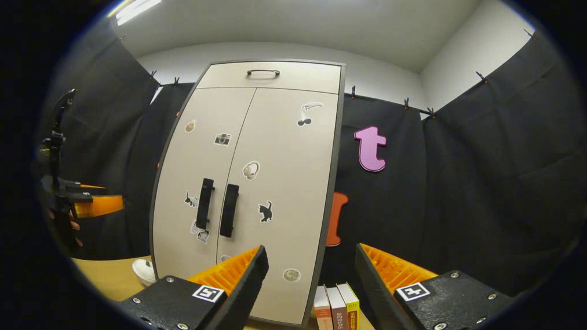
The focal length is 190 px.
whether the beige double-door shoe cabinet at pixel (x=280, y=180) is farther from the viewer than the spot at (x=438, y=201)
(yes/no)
No
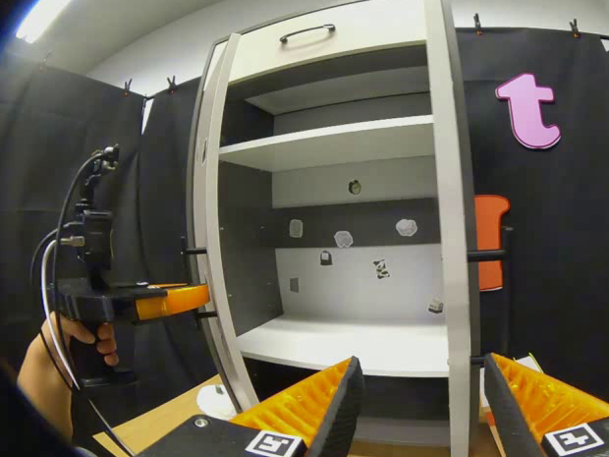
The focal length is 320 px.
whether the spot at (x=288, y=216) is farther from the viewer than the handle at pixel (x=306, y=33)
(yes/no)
Yes
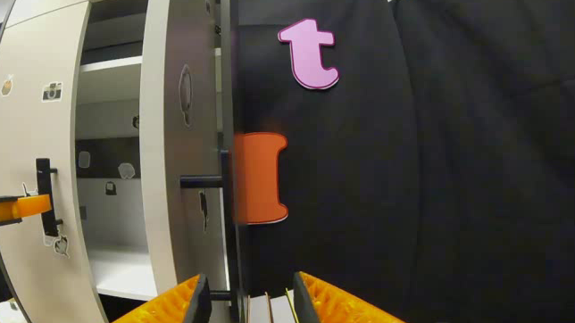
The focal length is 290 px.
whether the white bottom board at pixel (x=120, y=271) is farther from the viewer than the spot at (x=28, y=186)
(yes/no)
Yes
